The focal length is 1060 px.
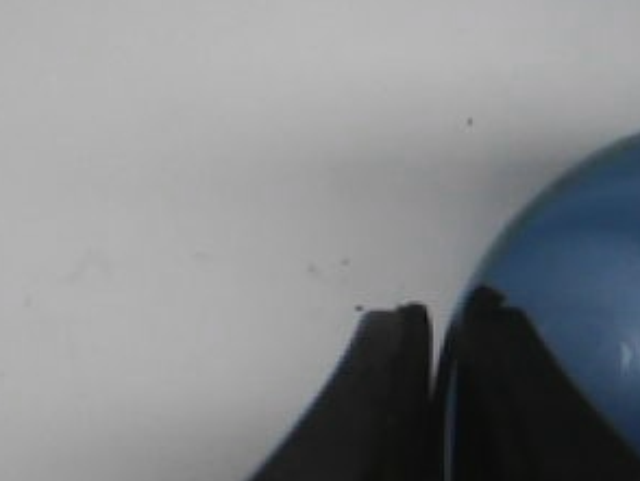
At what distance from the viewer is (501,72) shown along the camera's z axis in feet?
0.684

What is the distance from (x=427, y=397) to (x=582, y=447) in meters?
0.023

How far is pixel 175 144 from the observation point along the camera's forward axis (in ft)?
0.704

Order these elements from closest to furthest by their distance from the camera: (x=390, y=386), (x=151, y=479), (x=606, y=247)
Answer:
1. (x=390, y=386)
2. (x=606, y=247)
3. (x=151, y=479)

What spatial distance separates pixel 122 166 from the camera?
0.216 metres

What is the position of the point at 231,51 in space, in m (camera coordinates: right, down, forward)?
(-0.018, -0.038, 0.213)

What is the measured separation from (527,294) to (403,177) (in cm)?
3.4

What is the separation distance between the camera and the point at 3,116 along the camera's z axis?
218 millimetres

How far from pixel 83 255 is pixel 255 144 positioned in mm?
40

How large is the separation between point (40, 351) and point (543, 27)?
0.117 metres

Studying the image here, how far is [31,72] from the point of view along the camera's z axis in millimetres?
217

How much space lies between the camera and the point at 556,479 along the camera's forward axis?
0.082m

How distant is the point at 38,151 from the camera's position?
21.7 centimetres

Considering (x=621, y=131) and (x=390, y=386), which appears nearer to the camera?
(x=390, y=386)

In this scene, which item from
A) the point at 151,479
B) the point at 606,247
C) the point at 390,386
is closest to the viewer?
the point at 390,386

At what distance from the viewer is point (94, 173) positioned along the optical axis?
8.51 inches

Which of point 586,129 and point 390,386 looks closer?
point 390,386

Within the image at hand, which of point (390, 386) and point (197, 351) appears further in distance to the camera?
point (197, 351)

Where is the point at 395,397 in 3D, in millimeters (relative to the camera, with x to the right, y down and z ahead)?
(7, 14, 100)

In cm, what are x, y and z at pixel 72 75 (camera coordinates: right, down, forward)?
(-4.8, -3.3, 21.6)

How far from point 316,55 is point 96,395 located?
0.258ft

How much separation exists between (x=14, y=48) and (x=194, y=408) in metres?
0.079

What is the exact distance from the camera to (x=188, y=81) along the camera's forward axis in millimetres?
214
